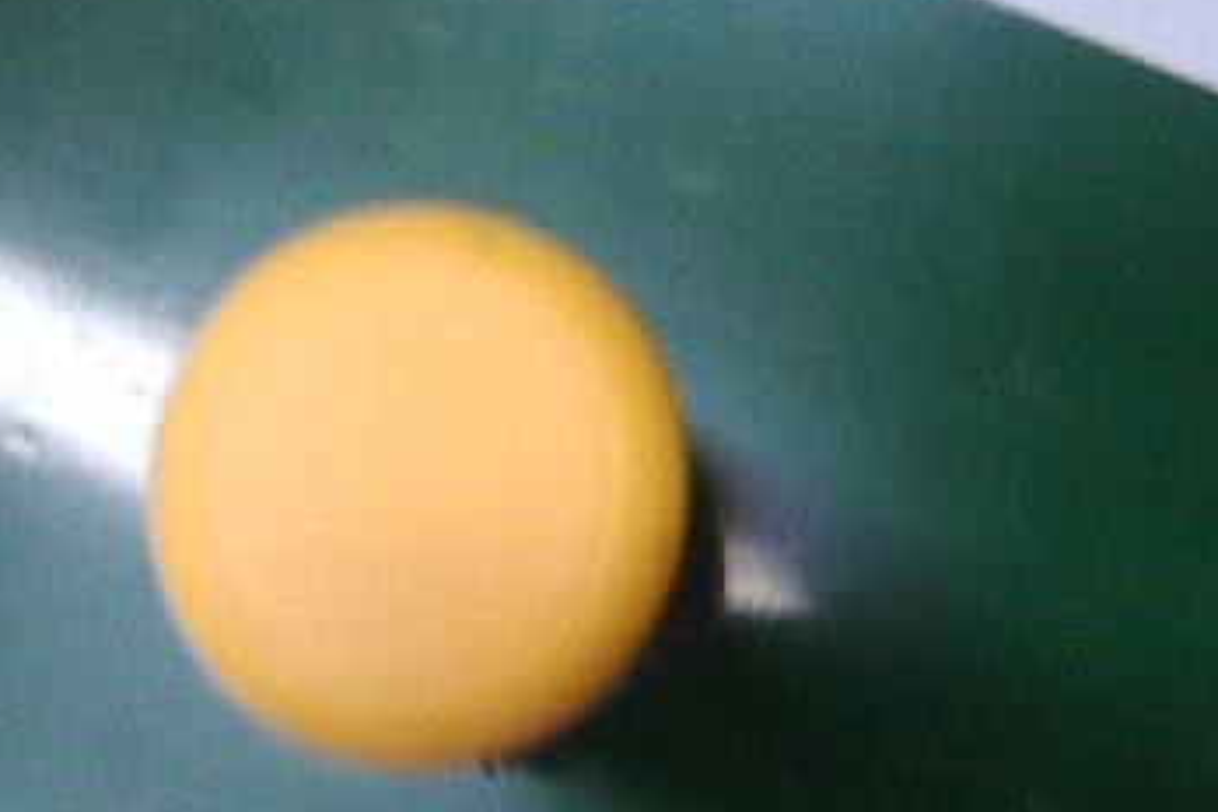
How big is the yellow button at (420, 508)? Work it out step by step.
Physical span ≈ 3.9 cm
Opposite edges: (420, 204), (420, 764)
Span in the image = 764 − 204 = 560 px
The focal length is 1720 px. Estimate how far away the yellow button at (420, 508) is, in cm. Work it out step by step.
Depth = focal length × physical span / span in the image = 1720 × 3.9 / 560 = 12.0 cm
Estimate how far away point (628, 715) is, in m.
0.189
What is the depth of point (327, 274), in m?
0.117
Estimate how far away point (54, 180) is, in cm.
19.7
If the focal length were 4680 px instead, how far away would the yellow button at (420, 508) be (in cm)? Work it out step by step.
Depth = focal length × physical span / span in the image = 4680 × 3.9 / 560 = 32.6 cm
